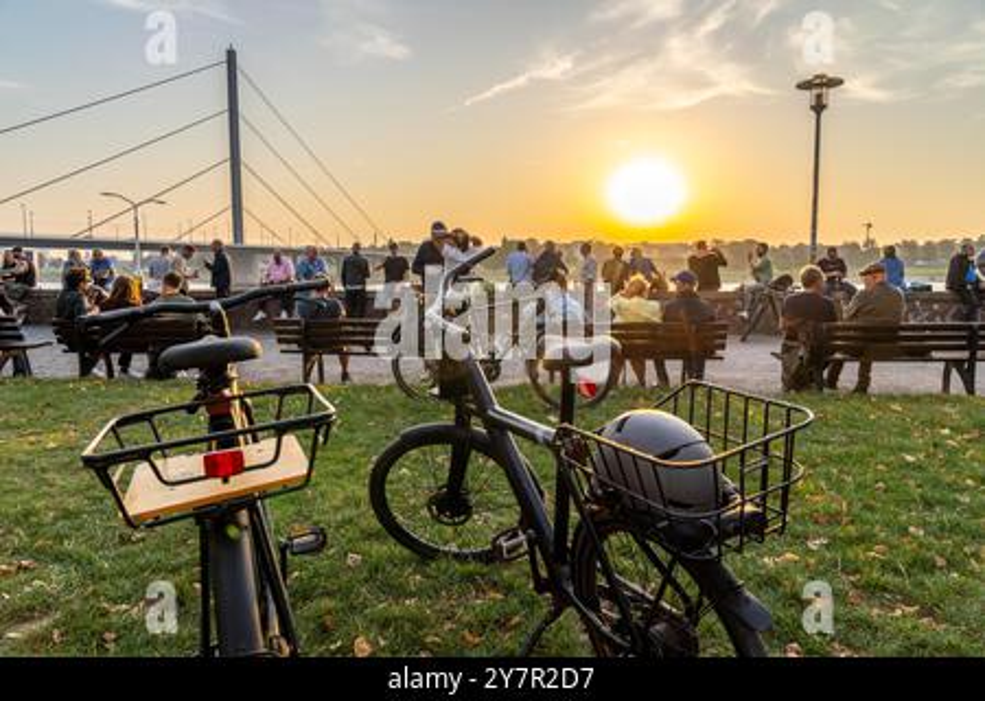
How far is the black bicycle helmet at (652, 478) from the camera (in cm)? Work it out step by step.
Opposite edges: (598, 455), (712, 455)
True size ≈ 33.0 cm
Apparent size = 712 - 598 = 114 px
Focal length ≈ 740 px
Depth = focal length · true size / apparent size = 740 · 33.0 / 114 = 214.2 cm
